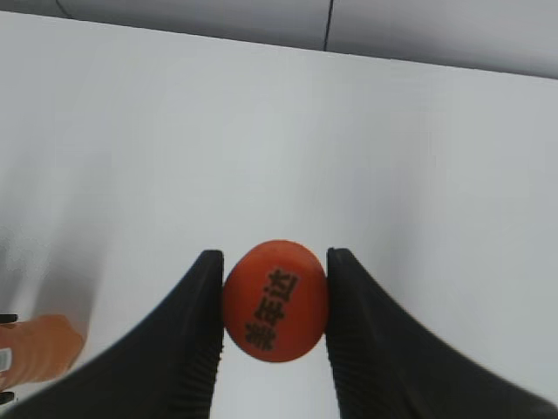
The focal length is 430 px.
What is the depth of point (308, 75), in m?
0.483
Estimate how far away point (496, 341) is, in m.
0.413
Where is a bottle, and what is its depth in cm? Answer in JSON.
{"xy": [39, 349], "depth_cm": 38.3}
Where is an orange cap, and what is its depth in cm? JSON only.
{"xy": [275, 302], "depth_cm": 10.9}
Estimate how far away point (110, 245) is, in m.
0.454
